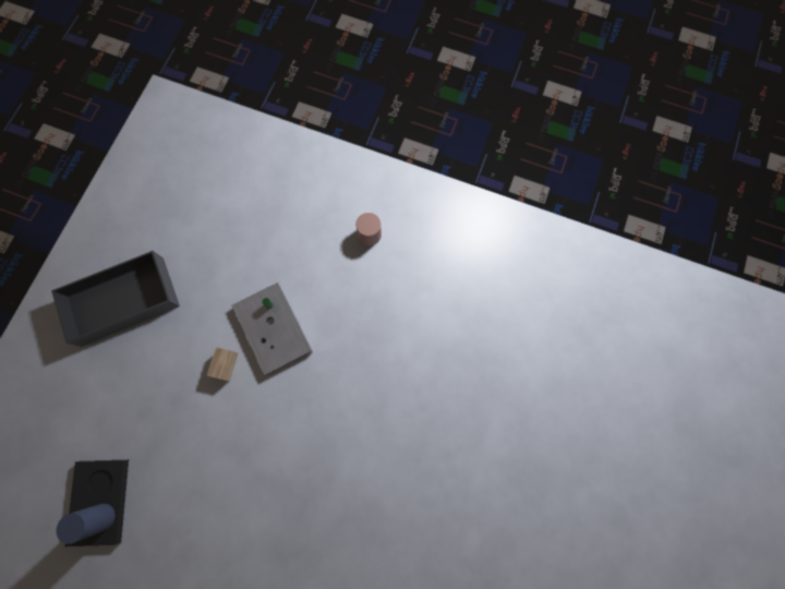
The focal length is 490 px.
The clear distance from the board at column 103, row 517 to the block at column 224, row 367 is 13.6cm.
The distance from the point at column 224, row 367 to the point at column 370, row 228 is 25.2cm.
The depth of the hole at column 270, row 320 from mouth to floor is 0.9cm.
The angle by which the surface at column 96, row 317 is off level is 0°.
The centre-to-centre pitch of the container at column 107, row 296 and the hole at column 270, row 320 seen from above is 20.0cm.
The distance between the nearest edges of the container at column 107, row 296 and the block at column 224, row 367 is 8.1cm.
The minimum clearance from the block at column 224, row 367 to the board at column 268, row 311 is 2.0cm.
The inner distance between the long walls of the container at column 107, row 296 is 6.9cm.
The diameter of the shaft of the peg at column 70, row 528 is 3.0cm.
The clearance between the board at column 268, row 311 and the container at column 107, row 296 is 7.1cm.
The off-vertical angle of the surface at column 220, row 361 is 90°.
